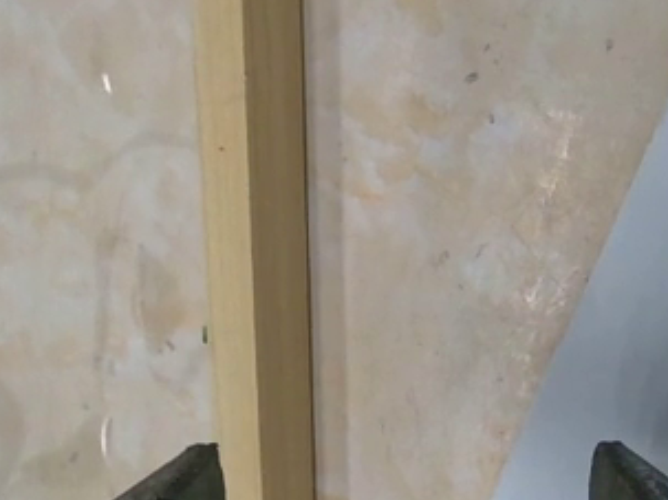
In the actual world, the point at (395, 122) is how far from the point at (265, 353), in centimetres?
5.7 centimetres
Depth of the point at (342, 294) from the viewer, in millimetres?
195 millimetres
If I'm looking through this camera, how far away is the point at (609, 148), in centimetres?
15.0 centimetres
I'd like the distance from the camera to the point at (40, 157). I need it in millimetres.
267 millimetres
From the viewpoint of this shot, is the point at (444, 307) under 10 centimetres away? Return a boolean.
False
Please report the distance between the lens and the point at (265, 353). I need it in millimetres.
202 millimetres
